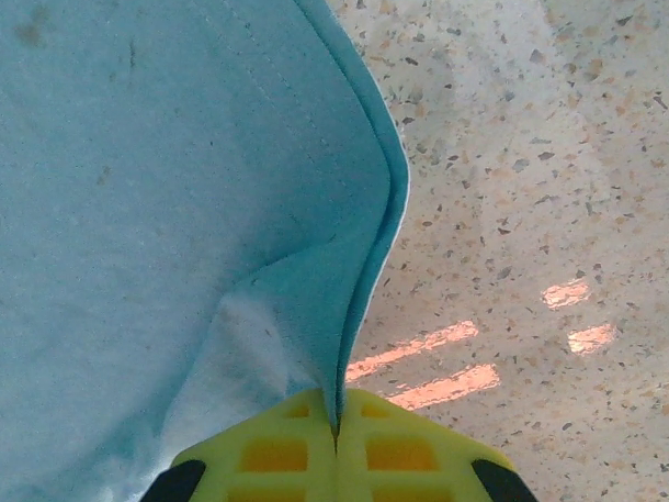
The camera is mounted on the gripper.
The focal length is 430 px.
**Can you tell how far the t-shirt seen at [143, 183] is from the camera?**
approximately 12.3 centimeters

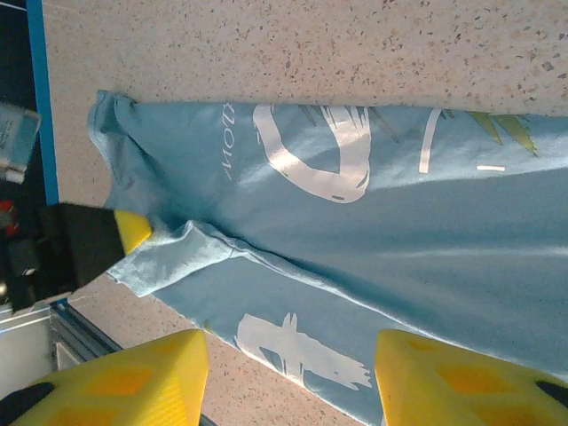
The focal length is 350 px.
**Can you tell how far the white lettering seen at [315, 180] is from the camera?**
approximately 23.7 centimeters

